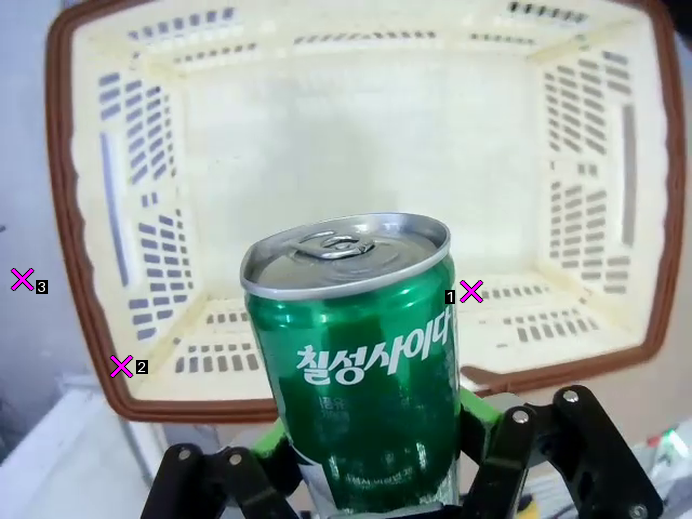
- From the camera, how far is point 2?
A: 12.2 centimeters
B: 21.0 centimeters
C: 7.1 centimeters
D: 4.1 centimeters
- B: 21.0 centimeters
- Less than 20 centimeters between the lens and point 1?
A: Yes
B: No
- B: No
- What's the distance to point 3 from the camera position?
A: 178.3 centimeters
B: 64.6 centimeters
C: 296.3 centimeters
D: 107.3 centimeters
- D: 107.3 centimeters
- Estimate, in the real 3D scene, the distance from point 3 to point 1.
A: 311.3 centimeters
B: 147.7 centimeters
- B: 147.7 centimeters
